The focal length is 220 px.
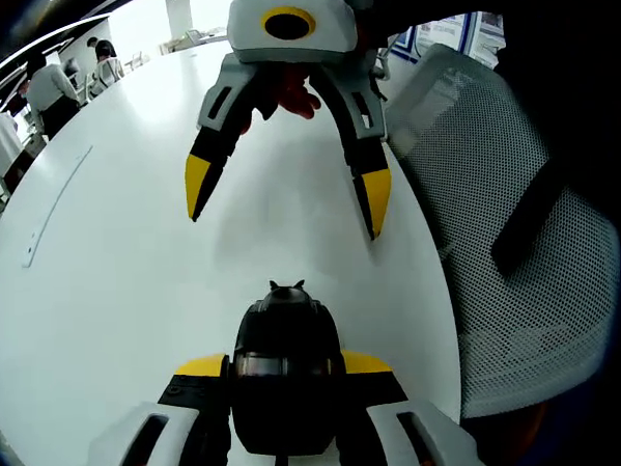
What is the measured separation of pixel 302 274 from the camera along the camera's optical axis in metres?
0.176

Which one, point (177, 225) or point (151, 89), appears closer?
point (177, 225)

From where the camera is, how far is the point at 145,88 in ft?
1.640

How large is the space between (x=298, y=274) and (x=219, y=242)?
7.7 centimetres

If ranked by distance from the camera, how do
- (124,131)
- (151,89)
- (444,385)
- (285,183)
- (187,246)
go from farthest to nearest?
(151,89) > (124,131) > (285,183) > (187,246) > (444,385)

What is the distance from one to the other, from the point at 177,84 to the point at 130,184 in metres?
0.464

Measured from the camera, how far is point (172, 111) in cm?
34.0

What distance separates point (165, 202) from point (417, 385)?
1.006ft

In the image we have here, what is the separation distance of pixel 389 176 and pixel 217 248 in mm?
153

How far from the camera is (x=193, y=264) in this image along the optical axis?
6.81 inches

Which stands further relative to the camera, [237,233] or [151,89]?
[151,89]

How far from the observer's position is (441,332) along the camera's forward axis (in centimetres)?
15.2

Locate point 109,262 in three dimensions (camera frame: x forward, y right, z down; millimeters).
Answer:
(165, -221, 28)

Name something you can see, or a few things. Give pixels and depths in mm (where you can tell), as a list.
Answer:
- tape measure (285, 374): 65 mm
- mesh office chair (512, 254)

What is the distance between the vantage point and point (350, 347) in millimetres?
147

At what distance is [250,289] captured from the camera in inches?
6.53

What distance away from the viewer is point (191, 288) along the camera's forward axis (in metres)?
0.162

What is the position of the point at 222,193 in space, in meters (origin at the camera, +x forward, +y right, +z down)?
(0.216, -0.092, -0.043)
